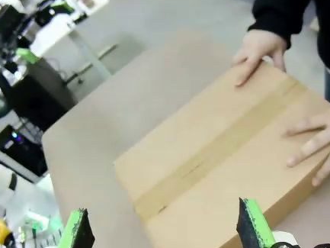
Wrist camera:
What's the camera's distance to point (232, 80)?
around 0.492 m

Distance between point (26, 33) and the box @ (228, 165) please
around 0.374 m

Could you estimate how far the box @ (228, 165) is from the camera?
around 0.400 m

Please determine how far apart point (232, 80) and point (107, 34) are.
around 2.829 m

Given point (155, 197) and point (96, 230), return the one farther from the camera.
point (96, 230)

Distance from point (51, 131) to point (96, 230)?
around 0.413 m

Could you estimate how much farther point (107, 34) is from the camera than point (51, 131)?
around 2.201 m

